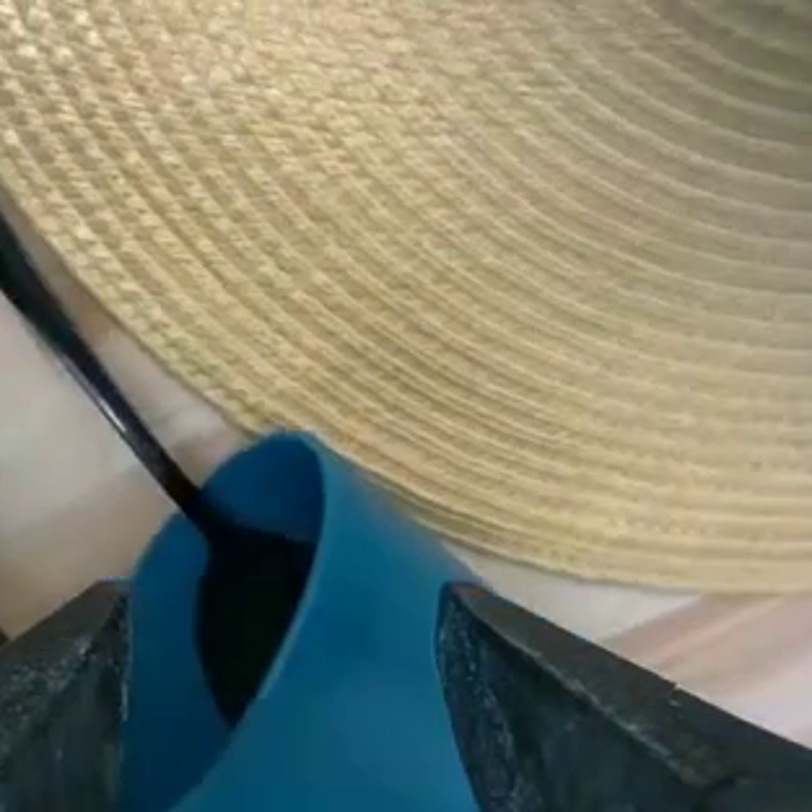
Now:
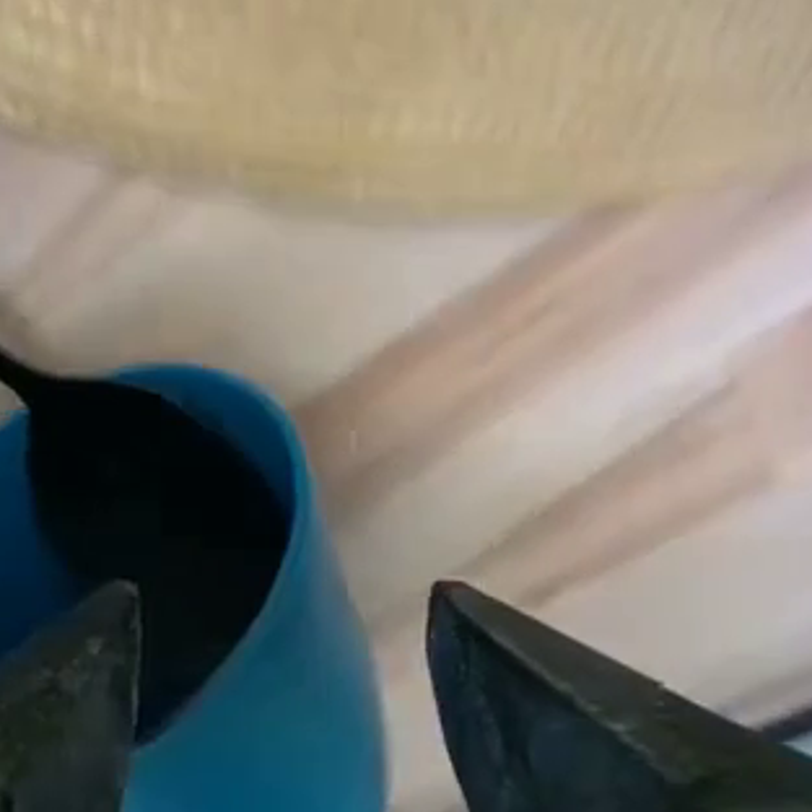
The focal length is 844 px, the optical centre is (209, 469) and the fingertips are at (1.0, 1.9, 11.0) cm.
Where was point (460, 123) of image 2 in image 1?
[624, 524]
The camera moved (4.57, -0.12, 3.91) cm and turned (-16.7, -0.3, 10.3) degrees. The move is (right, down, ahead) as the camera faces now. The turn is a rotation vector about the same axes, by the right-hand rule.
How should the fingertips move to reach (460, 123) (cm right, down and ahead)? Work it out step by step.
In image 1: (624, 524)
Lens distortion: small
Without the rotation = (624, 524) rotated by (16.7, 0.3, -10.3) degrees = (626, 196)
Disparity in x = 626 − 460 = 166 px
Pixels from centre = 626 − 209 = 417 px
Depth = (focal length × move right − pixels from centre × move ahead) / disparity = (844 × 4.57 − 417 × 3.91) / 166 = (3857.08 − 1630.47) / 166 = 2226.61 / 166 = 13.4 cm
Right of the camera = (x − centre x) × depth / focal length = (460 − 209) × 13.4 / 844 = 4.0 cm
Down from the camera = (y − centre y) × depth / focal length = (123 − 469) × 13.4 / 844 = -5.5 cm
Offset = (right, down, depth) − fingertips = (4.0, -5.5, 13.4) − (1.0, 1.9, 11.0) = (3.0, -7.4, 2.4) cm
Would the fingertips close on that exact spot? no
